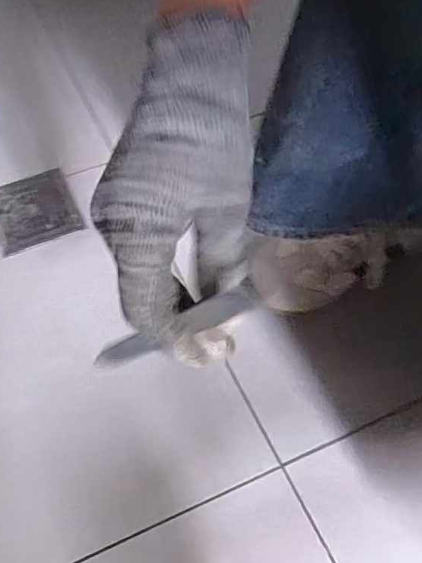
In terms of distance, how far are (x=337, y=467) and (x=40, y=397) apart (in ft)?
0.931

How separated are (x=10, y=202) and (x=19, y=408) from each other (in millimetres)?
257

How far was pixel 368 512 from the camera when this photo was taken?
0.440 meters

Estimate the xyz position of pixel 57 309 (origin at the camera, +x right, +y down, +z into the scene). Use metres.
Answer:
(-0.165, 0.031, 0.495)

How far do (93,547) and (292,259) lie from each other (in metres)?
0.321

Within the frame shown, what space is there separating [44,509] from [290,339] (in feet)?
0.935

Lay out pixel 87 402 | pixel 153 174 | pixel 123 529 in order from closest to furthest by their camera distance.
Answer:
pixel 153 174 < pixel 123 529 < pixel 87 402

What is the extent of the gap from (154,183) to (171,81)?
0.163 feet

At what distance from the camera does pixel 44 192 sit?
0.574 m

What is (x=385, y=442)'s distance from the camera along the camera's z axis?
473 mm

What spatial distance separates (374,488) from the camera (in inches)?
17.72

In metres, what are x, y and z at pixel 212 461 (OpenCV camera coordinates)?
(-0.003, 0.168, 0.447)

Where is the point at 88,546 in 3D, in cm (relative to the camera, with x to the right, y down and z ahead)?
(-10.7, 22.6, 39.3)

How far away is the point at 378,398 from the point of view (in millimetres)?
603

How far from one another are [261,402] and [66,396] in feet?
0.624

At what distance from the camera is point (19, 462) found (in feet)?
1.367

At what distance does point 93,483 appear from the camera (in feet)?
1.378

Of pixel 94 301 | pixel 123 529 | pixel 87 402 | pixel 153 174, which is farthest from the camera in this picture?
pixel 94 301

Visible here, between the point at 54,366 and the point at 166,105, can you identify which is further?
the point at 54,366

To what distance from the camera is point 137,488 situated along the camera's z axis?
42.4 cm

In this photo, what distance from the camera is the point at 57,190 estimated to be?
0.576m

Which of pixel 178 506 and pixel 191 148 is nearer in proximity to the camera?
pixel 191 148
